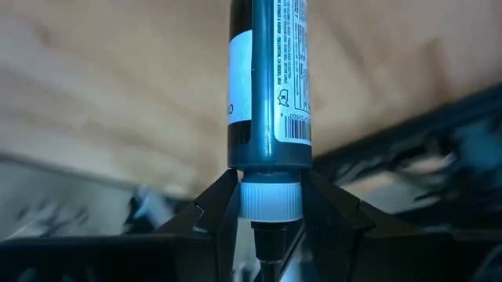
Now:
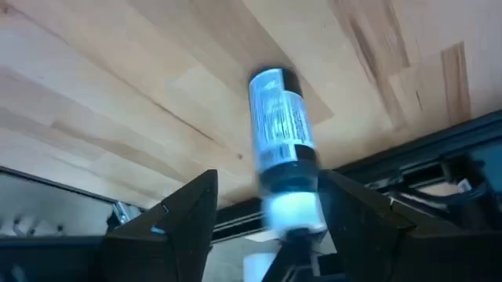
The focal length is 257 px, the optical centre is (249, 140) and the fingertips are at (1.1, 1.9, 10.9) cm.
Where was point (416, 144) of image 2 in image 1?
[404, 126]
